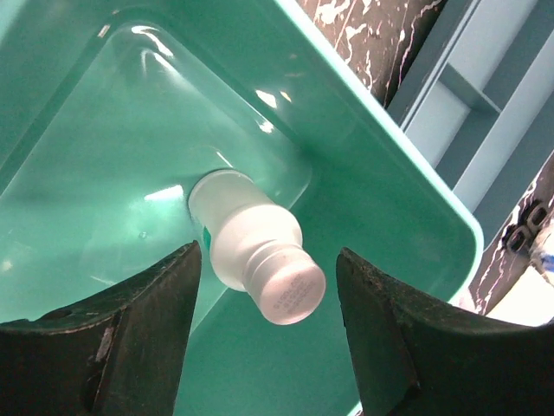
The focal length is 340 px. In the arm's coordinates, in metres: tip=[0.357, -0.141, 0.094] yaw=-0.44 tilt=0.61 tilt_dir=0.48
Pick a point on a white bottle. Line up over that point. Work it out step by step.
White bottle: at (258, 257)
Where the gripper would land: (266, 253)
Error right in the image ≈ -0.010 m
Error up in the image ≈ 0.009 m
Image right, in the arm's axes = (cos(yaw), sin(yaw)) = (cos(-0.44), sin(-0.44)) = (0.905, -0.426)
Image up, in the arm's axes = (-sin(yaw), cos(yaw)) = (0.426, 0.905)
Move = error right · image right + error up · image up = -0.010 · (0.905, -0.426) + 0.009 · (0.426, 0.905) = (-0.005, 0.012) m
Goal = tip + move = (0.357, -0.141) + (-0.005, 0.012) = (0.352, -0.129) m
Length of the move = √((-0.005)² + 0.012²) = 0.013 m
Lined up before the move (within 0.02 m)? 0.013 < 0.02, so yes
